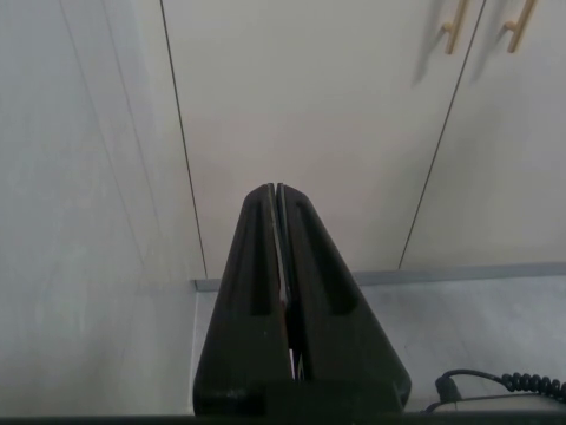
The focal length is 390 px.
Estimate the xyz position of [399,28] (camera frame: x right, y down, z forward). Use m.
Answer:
(0.152, -0.242, 0.523)

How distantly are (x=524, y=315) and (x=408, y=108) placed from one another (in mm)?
625

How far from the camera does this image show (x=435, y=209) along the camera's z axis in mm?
764

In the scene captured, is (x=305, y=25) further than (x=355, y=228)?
No

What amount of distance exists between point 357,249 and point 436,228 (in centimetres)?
16.4

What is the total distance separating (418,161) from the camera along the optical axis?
2.228 feet

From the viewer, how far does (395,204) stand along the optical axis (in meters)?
0.737

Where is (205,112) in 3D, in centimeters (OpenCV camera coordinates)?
(-11.5, -14.7, 56.1)

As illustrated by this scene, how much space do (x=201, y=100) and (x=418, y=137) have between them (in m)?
0.353

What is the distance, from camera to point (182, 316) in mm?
653

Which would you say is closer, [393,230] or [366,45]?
[366,45]

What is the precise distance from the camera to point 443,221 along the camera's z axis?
2.592 ft

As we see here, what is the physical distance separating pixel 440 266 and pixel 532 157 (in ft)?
0.985

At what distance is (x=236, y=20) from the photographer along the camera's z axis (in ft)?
1.606

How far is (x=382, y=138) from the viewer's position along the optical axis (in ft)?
2.087

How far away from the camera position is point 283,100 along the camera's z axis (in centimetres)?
57.3

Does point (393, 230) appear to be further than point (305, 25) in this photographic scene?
Yes

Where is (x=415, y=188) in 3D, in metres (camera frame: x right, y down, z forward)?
(0.237, -0.043, 0.718)

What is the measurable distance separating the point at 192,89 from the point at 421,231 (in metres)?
0.527

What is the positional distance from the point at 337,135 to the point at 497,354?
0.597 metres

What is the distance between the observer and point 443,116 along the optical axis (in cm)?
62.1
